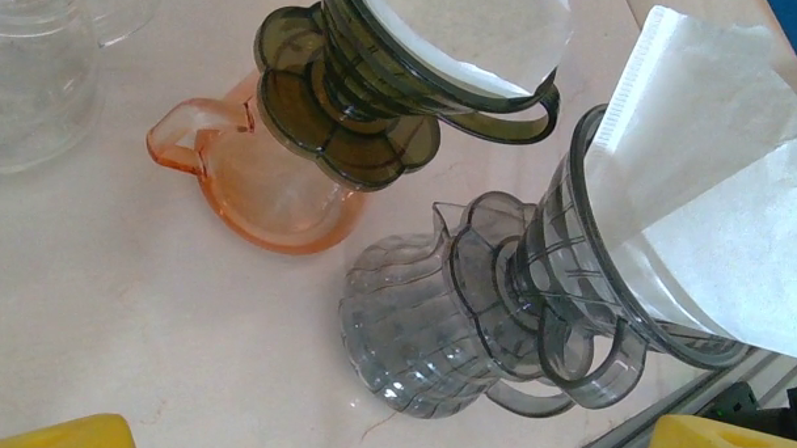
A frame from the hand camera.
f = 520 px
Query: Which direction in the camera image, right or left, would you advise sending the gripper so it ends up nearer the orange server near 257,191?
Result: left
Query: In a mirror-image copy of this photo, is the orange server near 257,191 to the right or left of the grey dripper near 593,328?
Result: right
Query: Sharing only one half of the picture, right or left, which half would mostly leave out the white coffee filter near 711,198?
Result: left
Query: If the image gets a direction arrow showing which way the gripper must move to reach the white coffee filter near 711,198, does it point left or right?
Result: right
Query: Treating the picture as a map oriented with south at the top, which is further south: the orange server near 257,191 or the grey dripper near 593,328?
Result: the orange server
